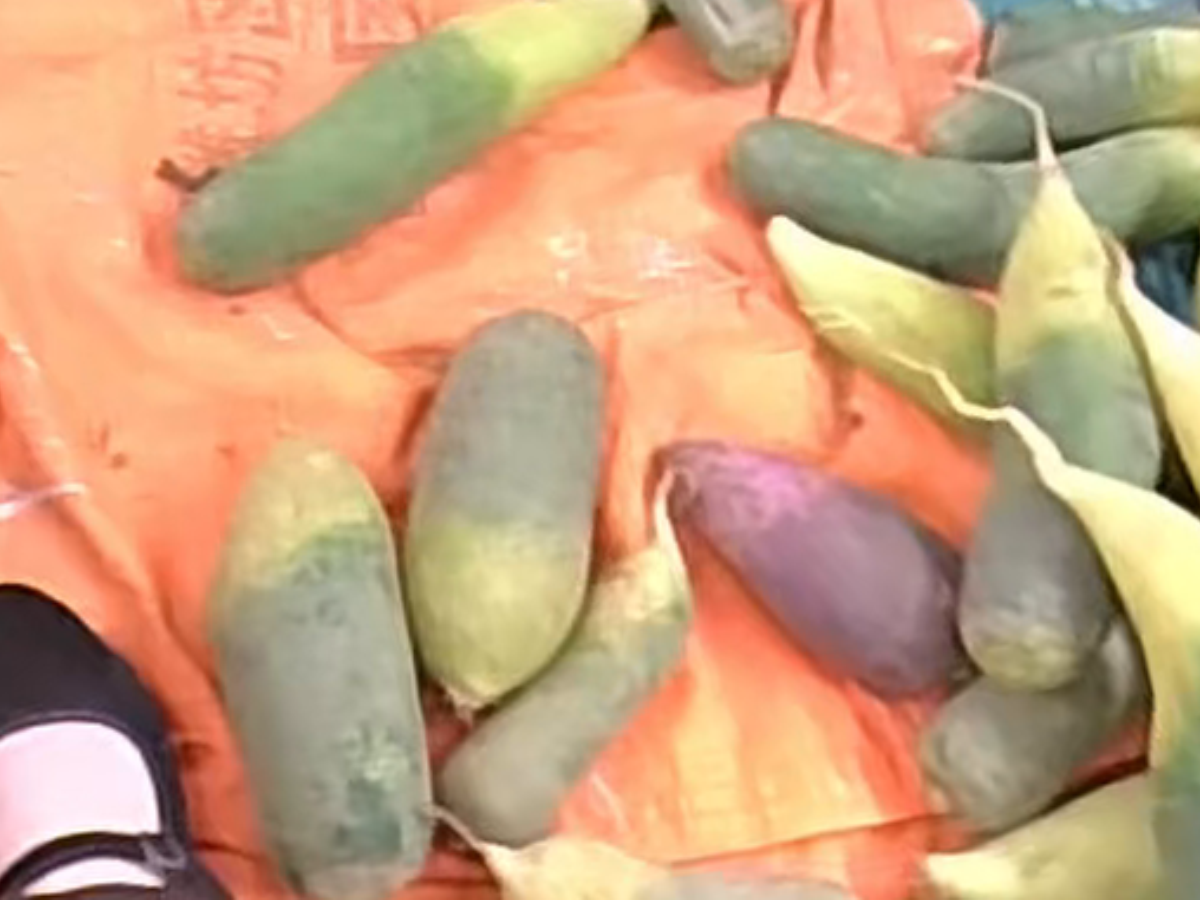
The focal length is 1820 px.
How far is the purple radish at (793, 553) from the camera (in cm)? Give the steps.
Endpoints: (664, 448), (965, 672)
Physical size ~ 15.4 cm
Size in pixels = sqrt((965 - 664)**2 + (672 - 448)**2) = 375 px
Depth = focal length * physical size / size in pixels = 1820 * 15.4 / 375 = 74.7 cm
